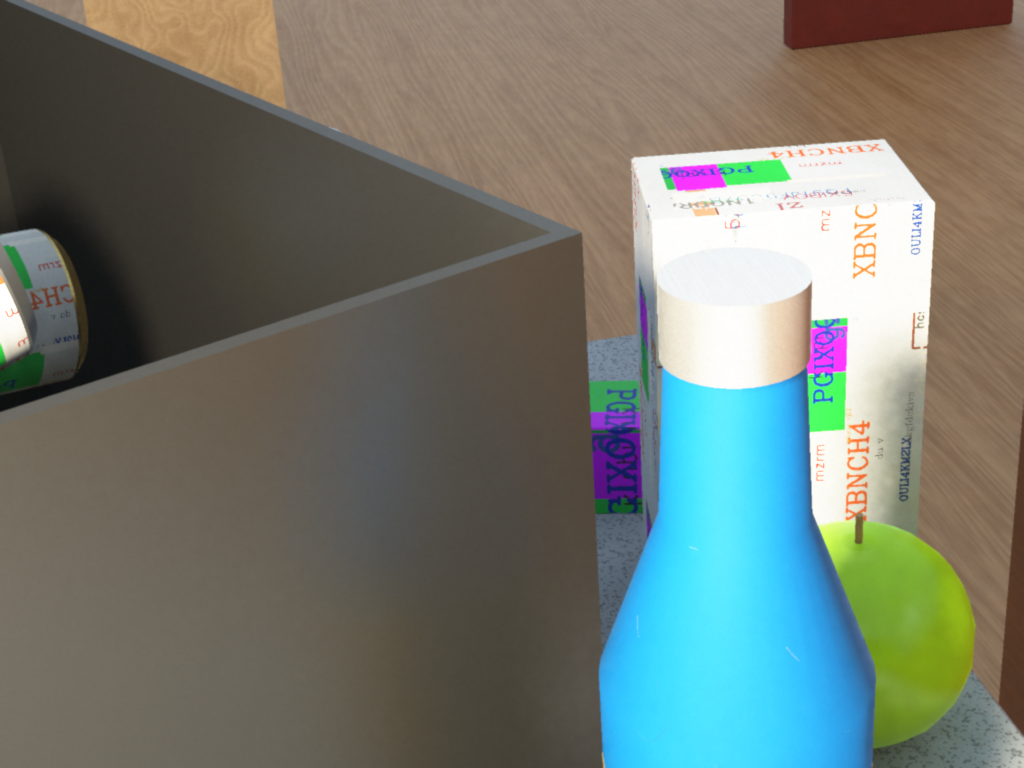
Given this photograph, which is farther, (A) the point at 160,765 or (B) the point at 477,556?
(B) the point at 477,556

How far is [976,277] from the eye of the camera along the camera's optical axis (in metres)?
2.474

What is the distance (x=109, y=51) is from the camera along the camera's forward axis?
564 millimetres

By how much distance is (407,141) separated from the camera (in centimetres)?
324.3

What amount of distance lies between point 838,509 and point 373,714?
24.1cm

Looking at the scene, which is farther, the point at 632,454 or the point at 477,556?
the point at 632,454

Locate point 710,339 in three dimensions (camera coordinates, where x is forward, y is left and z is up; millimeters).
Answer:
(312, -37, 8)

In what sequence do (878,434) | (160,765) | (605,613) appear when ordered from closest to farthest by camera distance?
(160,765) → (878,434) → (605,613)

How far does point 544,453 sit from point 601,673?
5.7 centimetres

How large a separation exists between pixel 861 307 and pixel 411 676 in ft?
0.742

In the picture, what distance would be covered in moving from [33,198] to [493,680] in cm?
36.9

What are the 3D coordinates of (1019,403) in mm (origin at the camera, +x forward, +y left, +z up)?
(2108, -647, -25)

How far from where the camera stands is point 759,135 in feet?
10.299

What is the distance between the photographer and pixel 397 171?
427 mm

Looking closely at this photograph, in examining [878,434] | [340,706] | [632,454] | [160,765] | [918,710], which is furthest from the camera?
[632,454]

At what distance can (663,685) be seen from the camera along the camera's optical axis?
13.40 inches

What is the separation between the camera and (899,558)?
0.523 meters

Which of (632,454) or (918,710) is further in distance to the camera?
(632,454)

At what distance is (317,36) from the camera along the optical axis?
403.7 centimetres

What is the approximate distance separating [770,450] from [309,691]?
4.82 inches

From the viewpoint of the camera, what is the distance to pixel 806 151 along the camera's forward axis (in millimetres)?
578

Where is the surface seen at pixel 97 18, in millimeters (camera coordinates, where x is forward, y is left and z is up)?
(1992, 499, 440)
